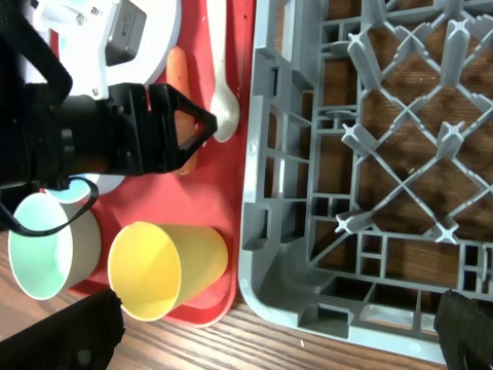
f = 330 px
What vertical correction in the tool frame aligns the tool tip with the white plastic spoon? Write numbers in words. Six millimetres up
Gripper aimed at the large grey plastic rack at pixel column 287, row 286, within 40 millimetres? Nope
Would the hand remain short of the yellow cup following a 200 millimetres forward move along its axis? Nope
